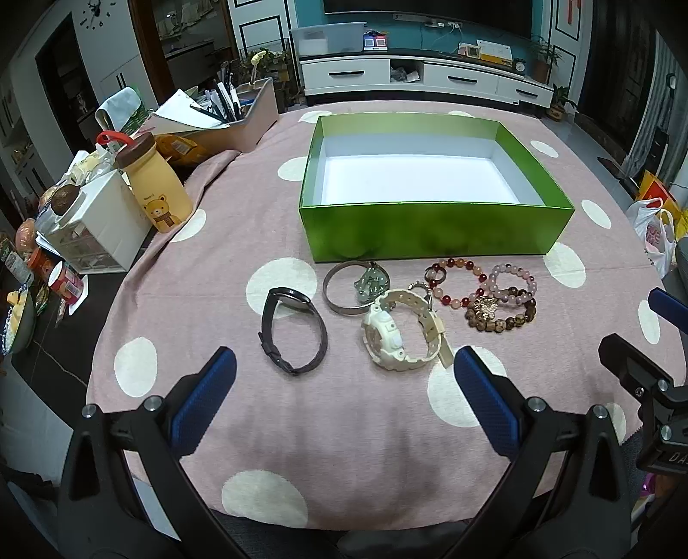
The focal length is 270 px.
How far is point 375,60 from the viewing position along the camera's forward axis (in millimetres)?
1322

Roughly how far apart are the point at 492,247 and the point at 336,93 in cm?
181.5

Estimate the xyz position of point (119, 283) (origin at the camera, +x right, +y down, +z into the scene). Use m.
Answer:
(-0.318, 0.015, 0.275)

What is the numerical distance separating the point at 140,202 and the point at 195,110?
173mm

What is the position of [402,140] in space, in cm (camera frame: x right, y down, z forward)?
(8.6, -19.2, 34.6)

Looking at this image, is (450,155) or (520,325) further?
(450,155)

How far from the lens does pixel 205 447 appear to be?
162 mm

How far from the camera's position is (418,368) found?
0.196 metres

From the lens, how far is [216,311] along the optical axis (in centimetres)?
24.0

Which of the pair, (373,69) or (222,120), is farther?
(373,69)

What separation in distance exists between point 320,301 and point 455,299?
0.401ft

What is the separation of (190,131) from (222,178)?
10.7 centimetres

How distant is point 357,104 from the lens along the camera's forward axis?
1.644ft

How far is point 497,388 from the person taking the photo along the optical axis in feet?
0.243

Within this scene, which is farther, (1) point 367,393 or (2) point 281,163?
(2) point 281,163

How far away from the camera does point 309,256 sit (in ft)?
0.886

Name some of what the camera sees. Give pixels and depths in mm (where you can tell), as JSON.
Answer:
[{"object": "red bead bracelet", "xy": [452, 282]}, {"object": "black band", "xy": [293, 331]}, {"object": "small green charm", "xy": [372, 282], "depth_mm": 233}, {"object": "pink bead bracelet", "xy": [514, 280]}, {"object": "cream watch", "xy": [396, 331], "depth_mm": 175}, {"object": "table", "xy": [241, 241], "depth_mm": 292}]

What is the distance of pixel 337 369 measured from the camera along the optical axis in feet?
0.659
